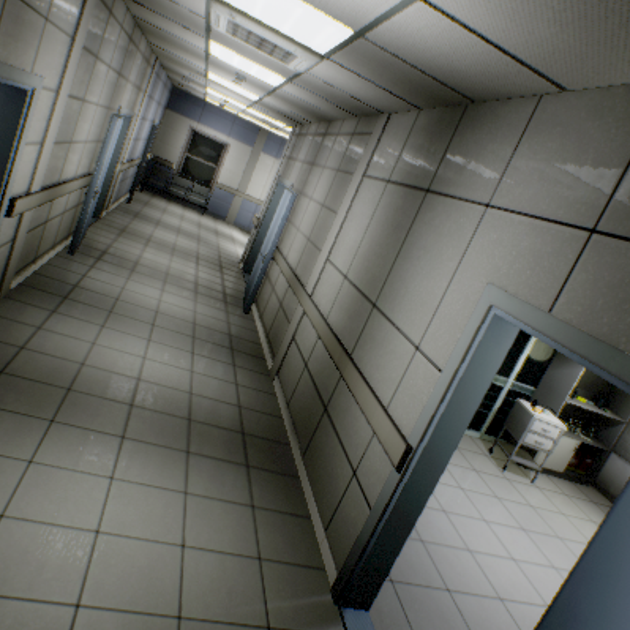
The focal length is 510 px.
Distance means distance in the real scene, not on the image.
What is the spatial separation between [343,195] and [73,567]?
455 centimetres

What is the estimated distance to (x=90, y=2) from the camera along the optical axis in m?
4.59

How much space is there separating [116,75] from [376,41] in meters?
4.98

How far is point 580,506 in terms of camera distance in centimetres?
635

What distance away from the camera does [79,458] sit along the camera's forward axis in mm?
3492

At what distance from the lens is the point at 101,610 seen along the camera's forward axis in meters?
2.54

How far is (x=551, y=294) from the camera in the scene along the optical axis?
234 centimetres

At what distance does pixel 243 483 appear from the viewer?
3.96 meters

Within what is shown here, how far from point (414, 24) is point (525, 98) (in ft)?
2.86

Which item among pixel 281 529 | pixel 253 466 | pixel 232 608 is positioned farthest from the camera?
pixel 253 466

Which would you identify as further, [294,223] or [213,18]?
[294,223]

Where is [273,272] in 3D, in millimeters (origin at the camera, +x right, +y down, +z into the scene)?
(-641, -683, 8087)

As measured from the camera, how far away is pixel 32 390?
399 centimetres

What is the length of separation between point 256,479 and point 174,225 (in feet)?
32.8

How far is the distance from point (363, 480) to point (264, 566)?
0.82 m

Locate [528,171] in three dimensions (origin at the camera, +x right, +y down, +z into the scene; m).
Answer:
(1.21, -0.81, 2.81)

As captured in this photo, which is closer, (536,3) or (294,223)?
(536,3)

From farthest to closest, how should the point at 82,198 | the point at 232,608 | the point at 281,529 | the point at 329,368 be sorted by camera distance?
the point at 82,198 → the point at 329,368 → the point at 281,529 → the point at 232,608

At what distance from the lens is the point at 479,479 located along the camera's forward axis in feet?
19.2

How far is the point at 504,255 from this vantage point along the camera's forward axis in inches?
109

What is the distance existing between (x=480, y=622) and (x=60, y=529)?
112 inches

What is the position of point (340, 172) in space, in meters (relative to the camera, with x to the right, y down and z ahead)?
(0.33, -1.81, 6.40)
